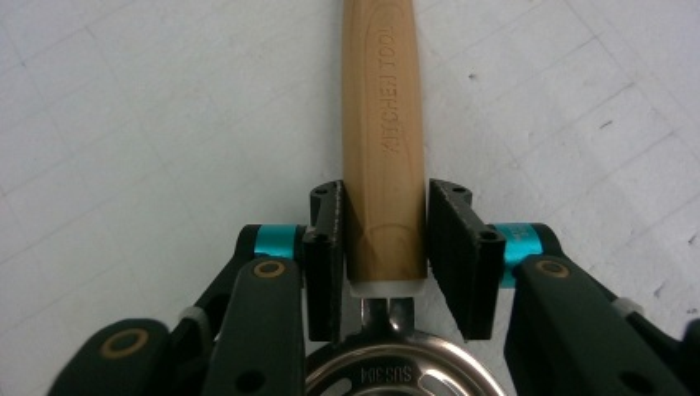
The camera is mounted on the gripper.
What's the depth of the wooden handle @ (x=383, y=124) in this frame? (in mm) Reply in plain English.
The wooden handle @ (x=383, y=124) is at a depth of 89 millimeters.
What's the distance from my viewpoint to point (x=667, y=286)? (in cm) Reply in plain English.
Seen from the camera, point (x=667, y=286) lies at a depth of 10.1 centimeters.
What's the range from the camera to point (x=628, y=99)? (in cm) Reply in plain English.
Seen from the camera, point (x=628, y=99) lies at a depth of 11.1 centimeters.
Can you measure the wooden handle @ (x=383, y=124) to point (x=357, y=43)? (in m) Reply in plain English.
The real-world distance between the wooden handle @ (x=383, y=124) and point (x=357, y=43) is approximately 0.024 meters.
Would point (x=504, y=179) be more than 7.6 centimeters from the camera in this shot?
yep
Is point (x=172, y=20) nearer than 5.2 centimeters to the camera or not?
nope
